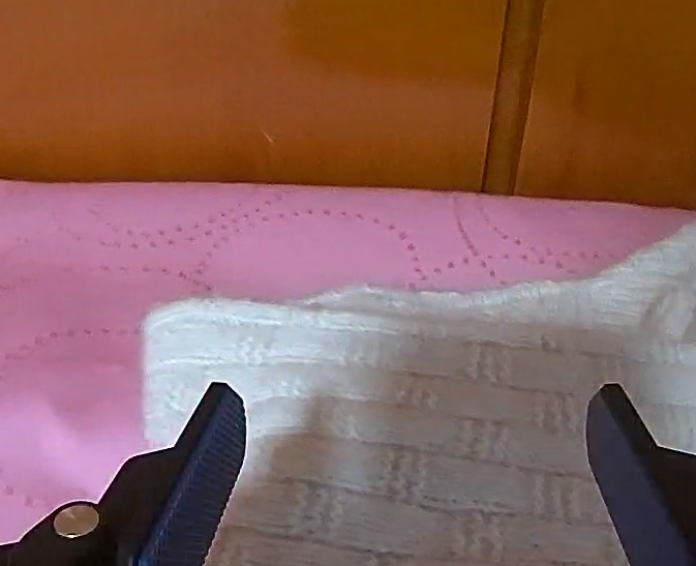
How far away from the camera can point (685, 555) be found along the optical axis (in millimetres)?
68

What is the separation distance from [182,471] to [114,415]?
0.15 metres

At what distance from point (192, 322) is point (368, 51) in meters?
0.18

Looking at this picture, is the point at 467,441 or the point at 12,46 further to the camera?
the point at 12,46

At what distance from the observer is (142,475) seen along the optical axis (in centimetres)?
9.0

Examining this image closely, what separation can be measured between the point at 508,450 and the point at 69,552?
13.2 centimetres

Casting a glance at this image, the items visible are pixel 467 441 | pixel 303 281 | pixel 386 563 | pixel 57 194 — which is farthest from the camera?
pixel 57 194

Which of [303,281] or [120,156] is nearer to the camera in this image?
[303,281]

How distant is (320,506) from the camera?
164 mm

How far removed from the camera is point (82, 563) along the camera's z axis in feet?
0.23

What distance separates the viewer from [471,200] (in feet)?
1.14

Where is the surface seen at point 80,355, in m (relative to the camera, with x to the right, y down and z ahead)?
(-0.112, 0.031, 0.248)

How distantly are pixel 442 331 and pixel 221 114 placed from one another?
0.21m

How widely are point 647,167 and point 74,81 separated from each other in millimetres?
348

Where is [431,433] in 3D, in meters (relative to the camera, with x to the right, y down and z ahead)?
(0.024, 0.044, 0.180)

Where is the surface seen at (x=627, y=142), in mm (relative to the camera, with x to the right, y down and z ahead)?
(163, -81, 341)

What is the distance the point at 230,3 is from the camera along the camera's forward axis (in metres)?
0.30

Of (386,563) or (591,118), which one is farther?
(591,118)

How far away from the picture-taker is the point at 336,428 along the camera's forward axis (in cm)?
18.3

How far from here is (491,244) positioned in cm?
31.8

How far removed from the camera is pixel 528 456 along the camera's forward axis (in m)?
0.17

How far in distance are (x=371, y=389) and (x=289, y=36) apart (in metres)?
0.21

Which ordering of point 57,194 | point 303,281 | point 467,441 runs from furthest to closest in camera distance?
point 57,194, point 303,281, point 467,441
